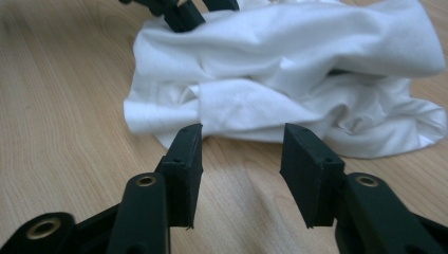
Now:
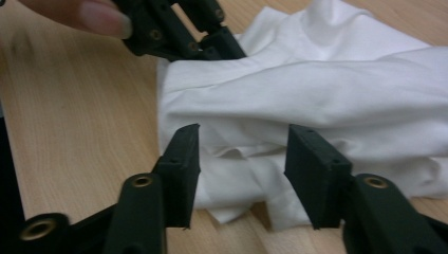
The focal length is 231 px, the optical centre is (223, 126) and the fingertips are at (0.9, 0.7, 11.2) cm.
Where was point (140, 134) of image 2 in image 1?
[108, 129]
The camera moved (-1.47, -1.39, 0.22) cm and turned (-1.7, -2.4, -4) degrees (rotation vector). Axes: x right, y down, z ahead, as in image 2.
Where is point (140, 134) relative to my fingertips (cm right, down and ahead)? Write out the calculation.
In image 1: (108, 129)
Lens distortion: small
With the camera's turn undone = (108, 129) rotated by (1.7, 2.4, 4) degrees = (120, 115)
Parallax in x = 120 - 140 = -20 px
Pixels from centre = 120 - 223 = -103 px
Depth = (focal length × move right - pixels from centre × move ahead) / parallax = (231 × (-1.47) - (-103) × 0.22) / (-20) = (-339.57 - (-22.66)) / (-20) = -316.91 / (-20) = 15.8 cm
Right of the camera = (x - centre x) × depth / focal length = (140 - 223) × 15.8 / 231 = -5.7 cm
Down from the camera = (y - centre y) × depth / focal length = (134 - 126) × 15.8 / 231 = 0.5 cm
From the fingertips = (right, down, depth) - fingertips = (-5.7, 0.5, 15.8) - (0.9, 0.7, 11.2) = (-6.6, -0.2, 4.6) cm
Would the fingertips close on that exact spot? no
